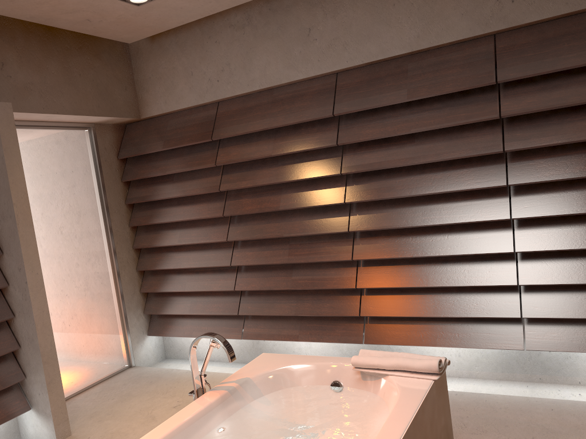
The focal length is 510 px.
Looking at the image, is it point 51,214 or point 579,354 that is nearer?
point 579,354

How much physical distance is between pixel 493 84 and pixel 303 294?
184cm

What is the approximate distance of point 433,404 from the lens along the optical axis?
1.92m

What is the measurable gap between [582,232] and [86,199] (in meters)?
3.39

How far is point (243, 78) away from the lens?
3.62m

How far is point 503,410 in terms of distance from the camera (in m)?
2.64

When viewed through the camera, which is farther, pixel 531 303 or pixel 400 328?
pixel 400 328

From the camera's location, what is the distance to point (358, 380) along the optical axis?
2.18m

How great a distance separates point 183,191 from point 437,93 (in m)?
2.03

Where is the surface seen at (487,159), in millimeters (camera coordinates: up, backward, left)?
(345, -2928, -1121)

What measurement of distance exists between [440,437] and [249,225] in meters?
2.13

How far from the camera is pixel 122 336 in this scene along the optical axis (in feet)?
13.6

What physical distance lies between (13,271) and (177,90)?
1.78 metres

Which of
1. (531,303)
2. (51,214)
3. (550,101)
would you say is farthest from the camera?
(51,214)

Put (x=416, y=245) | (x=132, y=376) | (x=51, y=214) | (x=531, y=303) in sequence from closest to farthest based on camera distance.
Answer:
1. (x=531, y=303)
2. (x=416, y=245)
3. (x=51, y=214)
4. (x=132, y=376)

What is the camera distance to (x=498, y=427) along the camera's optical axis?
249cm

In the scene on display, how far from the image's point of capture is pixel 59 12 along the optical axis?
2986 mm

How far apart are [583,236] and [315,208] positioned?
1.62m

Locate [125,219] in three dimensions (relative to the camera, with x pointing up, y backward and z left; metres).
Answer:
(0.00, -4.23, 1.39)

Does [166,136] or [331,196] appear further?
[166,136]

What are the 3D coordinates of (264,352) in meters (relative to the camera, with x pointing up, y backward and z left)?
(-1.04, -3.98, 0.22)

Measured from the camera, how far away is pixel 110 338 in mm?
4026

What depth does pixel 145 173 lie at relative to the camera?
410 cm
